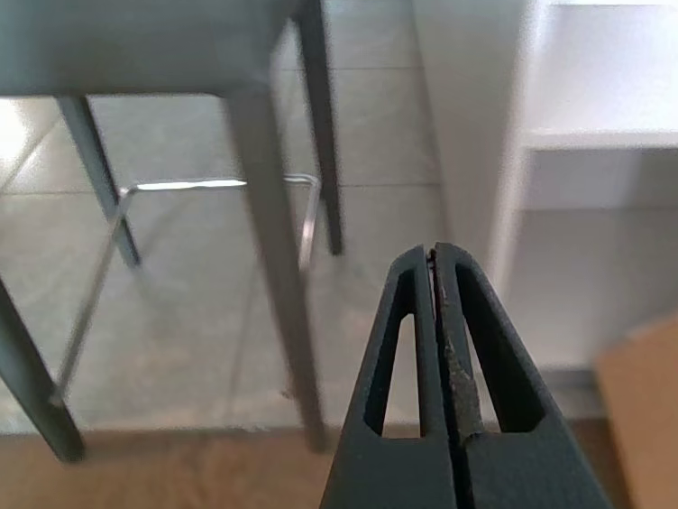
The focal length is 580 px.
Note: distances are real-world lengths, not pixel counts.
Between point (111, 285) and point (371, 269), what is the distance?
495 millimetres

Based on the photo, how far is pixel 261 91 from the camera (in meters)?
0.48

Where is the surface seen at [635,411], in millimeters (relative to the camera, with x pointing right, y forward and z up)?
(351, 649, -185)

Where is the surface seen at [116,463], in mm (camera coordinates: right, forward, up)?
(-318, 853, -302)

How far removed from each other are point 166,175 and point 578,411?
40.87 inches

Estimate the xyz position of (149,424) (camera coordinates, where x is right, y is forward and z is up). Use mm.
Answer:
(-284, 897, -259)

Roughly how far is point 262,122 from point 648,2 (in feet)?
1.91

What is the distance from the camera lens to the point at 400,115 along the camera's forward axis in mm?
1544

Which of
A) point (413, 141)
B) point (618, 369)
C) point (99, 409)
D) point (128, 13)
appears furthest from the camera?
point (413, 141)

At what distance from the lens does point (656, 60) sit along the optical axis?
62.3 centimetres

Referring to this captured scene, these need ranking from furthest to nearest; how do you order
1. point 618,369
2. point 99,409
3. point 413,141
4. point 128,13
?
point 413,141 > point 99,409 > point 618,369 > point 128,13

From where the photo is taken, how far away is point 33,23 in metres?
0.45

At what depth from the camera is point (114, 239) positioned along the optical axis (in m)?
1.10

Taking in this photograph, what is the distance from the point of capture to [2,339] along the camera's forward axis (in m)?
0.69

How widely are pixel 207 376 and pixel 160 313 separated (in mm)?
184

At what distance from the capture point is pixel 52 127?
1629 mm

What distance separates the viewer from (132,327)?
1.05 meters

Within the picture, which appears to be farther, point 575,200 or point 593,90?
point 575,200

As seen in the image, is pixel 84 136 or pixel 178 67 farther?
pixel 84 136

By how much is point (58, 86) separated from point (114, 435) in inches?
22.88

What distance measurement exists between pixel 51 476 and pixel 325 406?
0.40 m

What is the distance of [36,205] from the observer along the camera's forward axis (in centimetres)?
136.3
